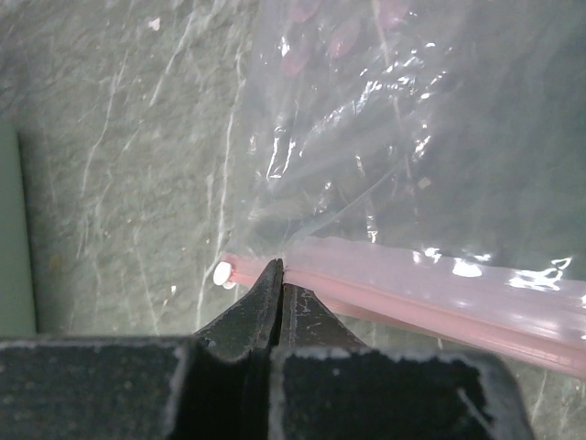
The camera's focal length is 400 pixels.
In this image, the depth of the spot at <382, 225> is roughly 10.3 inches.
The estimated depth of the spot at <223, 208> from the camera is 11.9 inches.
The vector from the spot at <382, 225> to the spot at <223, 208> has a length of 4.7 inches.
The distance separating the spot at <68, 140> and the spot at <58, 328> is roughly 6.7 inches.
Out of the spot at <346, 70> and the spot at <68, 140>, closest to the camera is the spot at <346, 70>.
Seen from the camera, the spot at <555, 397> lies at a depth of 8.7 inches.
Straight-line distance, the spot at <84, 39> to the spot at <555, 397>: 17.9 inches.
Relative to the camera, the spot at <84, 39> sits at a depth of 14.3 inches.
